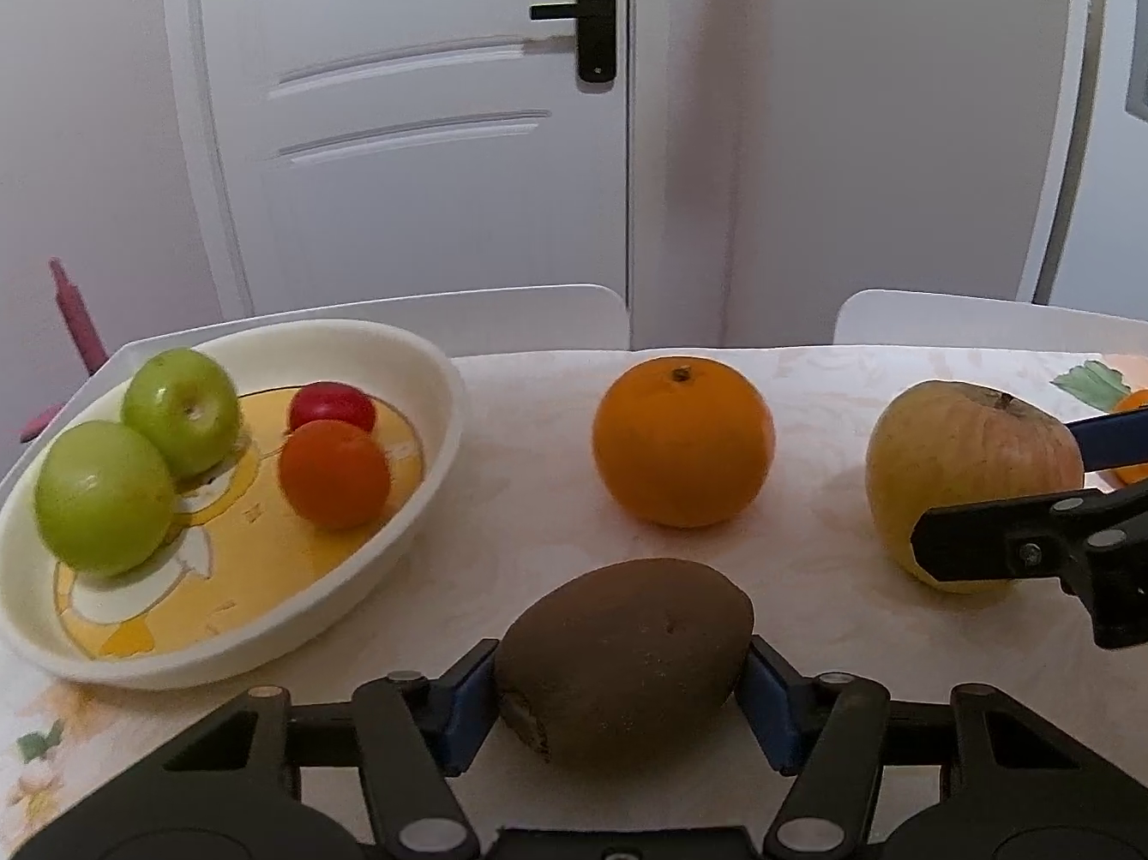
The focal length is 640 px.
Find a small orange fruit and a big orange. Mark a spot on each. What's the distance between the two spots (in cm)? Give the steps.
Small orange fruit: at (336, 474), depth ≈ 18.7 cm
Big orange: at (683, 442), depth ≈ 18.9 cm
Offset in the image plane ≈ 10.8 cm
Depth offset = 18.9 − 18.7 = 0.2 cm
Straight-line distance = √(offset in the image plane² + depth offset²) = √(10.8² + 0.2²) = 10.8 cm
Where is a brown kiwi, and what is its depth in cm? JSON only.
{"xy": [623, 663], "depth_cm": 12.4}
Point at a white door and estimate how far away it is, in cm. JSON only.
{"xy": [426, 110], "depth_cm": 90.9}
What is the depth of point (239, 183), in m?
0.927
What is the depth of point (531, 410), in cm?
26.8
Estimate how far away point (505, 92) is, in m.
0.905
